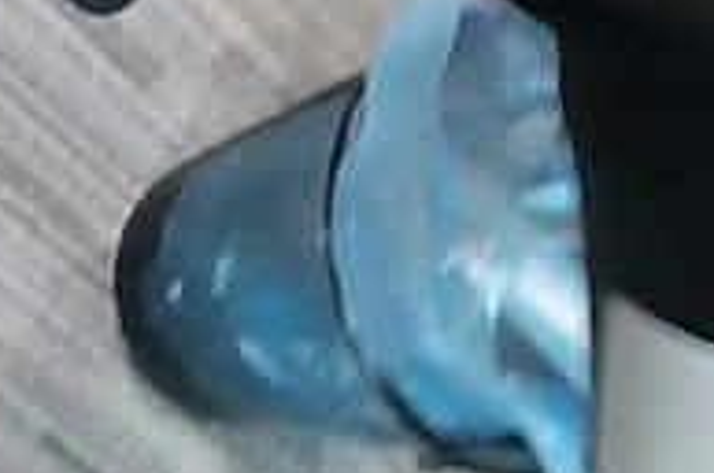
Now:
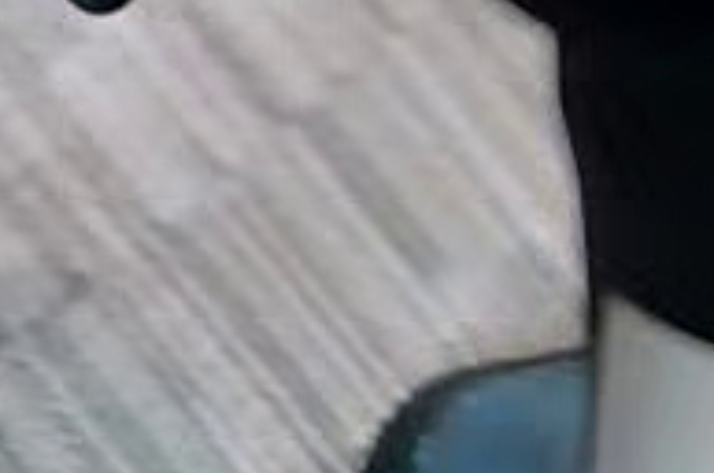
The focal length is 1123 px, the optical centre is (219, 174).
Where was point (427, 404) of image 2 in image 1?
[164, 196]
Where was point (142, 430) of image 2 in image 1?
out of view
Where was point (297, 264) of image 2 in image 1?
[25, 90]
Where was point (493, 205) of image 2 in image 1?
[191, 13]
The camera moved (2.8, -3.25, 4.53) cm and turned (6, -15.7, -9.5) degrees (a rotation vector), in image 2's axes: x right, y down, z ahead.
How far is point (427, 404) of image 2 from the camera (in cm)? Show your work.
Match in image 1: (164, 196)
Lens distortion: small
Corrected for the turn = (164, 196) rotated by (-6, 15.7, 9.5) degrees = (463, 333)
Parallax in y = 333 - 404 = -71 px
Pixels from centre = 333 - 174 = 159 px
Depth = (focal length * move down - pixels from centre * move ahead) / parallax = (1123 * (-3.25) - 159 * 4.53) / (-71) = (-3649.75 - 720.27) / (-71) = -4370.02 / (-71) = 61.5 cm
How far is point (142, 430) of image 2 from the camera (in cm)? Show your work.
Match in image 1: out of view, so can't triangulate
Depth ~ 56.8 cm
